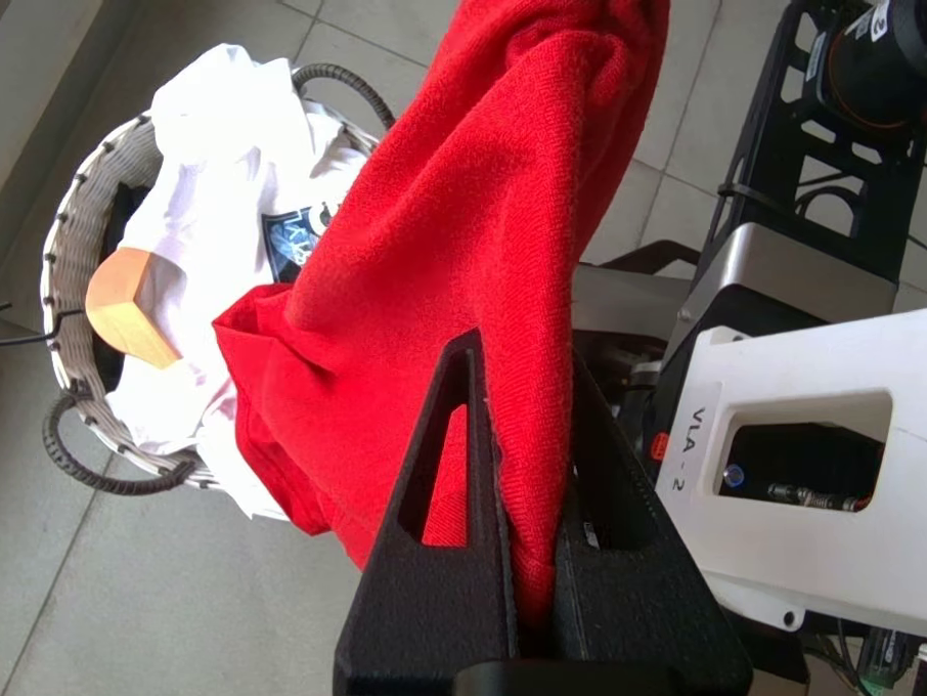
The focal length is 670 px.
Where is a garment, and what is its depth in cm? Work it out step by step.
Pixel: (264, 162)
Edge pixels: (185, 447), (275, 61)
Apparent size = sqrt((275 - 185)^2 + (447 - 61)^2) = 396 px
True size ≈ 37.8 cm
Depth = focal length * true size / apparent size = 670 * 37.8 / 396 = 64.0 cm
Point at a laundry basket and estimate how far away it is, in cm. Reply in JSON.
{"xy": [123, 162], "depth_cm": 65.1}
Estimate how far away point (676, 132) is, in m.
1.091
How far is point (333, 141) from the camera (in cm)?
63.1
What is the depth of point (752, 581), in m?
0.369
